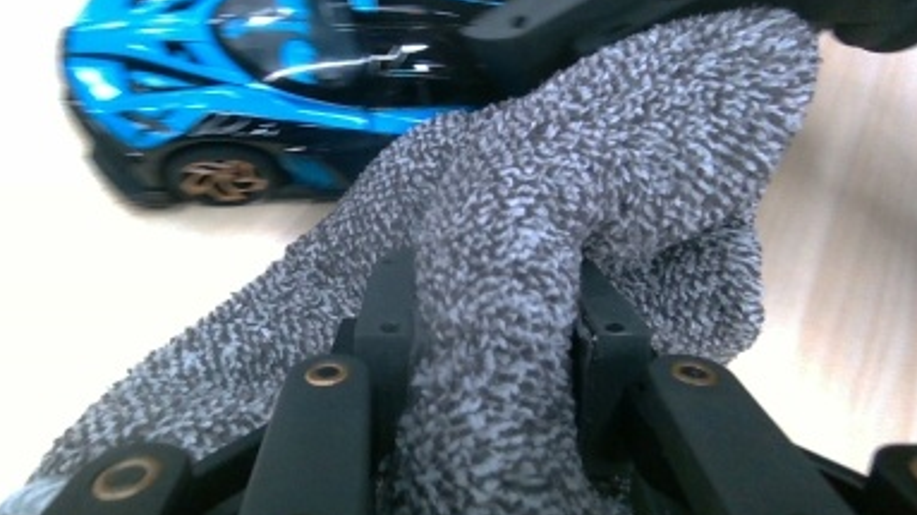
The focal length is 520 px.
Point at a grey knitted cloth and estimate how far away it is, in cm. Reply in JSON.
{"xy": [609, 168], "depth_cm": 7.4}
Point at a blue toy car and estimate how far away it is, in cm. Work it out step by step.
Pixel: (250, 75)
Endpoints: (68, 88), (494, 88)
Span in the image = 494 - 68 = 426 px
True span: about 9.0 cm
Depth = focal length * true span / span in the image = 520 * 9.0 / 426 = 11.0 cm
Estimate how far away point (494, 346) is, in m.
0.062
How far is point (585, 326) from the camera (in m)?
0.067
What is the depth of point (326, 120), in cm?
10.9
